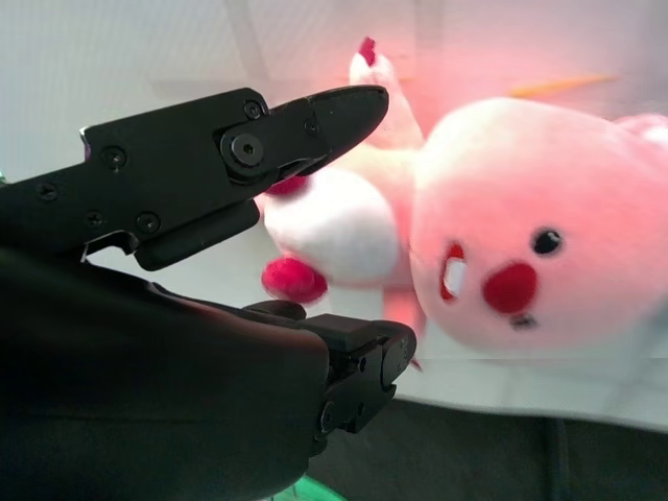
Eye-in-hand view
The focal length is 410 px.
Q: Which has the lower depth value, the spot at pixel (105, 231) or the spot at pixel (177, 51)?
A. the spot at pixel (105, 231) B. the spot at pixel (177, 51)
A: A. the spot at pixel (105, 231)
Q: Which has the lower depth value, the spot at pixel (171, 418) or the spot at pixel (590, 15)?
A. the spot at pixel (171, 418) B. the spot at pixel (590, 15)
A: A. the spot at pixel (171, 418)
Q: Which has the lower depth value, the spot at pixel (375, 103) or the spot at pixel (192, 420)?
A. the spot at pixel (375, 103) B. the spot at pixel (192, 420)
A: B. the spot at pixel (192, 420)
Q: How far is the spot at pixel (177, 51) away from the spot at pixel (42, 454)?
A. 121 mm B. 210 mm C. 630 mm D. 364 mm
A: B. 210 mm
